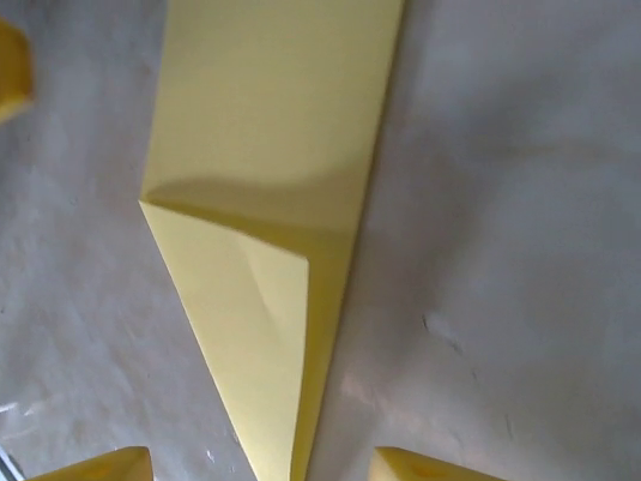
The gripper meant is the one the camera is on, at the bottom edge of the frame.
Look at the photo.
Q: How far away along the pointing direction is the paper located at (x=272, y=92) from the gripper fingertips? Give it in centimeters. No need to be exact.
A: ~9 centimeters.
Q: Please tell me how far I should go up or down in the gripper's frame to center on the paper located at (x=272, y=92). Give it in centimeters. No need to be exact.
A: 6 centimeters up.
